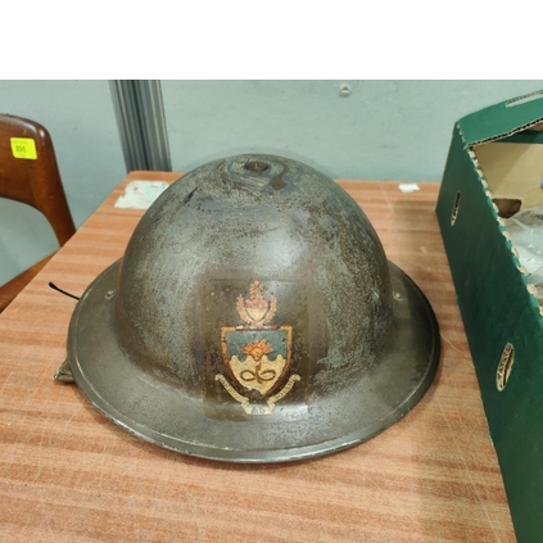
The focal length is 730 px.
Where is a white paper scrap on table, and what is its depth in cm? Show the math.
Location: (141, 194)
Edge pixels: (114, 206), (168, 184)
Span in pixels = sqrt((168 - 114)^2 + (206 - 184)^2) = 58 px
Actual span: about 7.3 cm
Depth = focal length * actual span / span in pixels = 730 * 7.3 / 58 = 91.9 cm
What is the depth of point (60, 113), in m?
0.942
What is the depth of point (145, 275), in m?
0.575
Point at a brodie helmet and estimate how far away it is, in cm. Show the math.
Location: (254, 318)
Edge pixels: (72, 318), (434, 321)
Span in pixels = sqrt((434 - 72)^2 + (321 - 318)^2) = 362 px
Actual span: about 28.2 cm
Depth = focal length * actual span / span in pixels = 730 * 28.2 / 362 = 56.9 cm
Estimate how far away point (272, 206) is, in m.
0.554
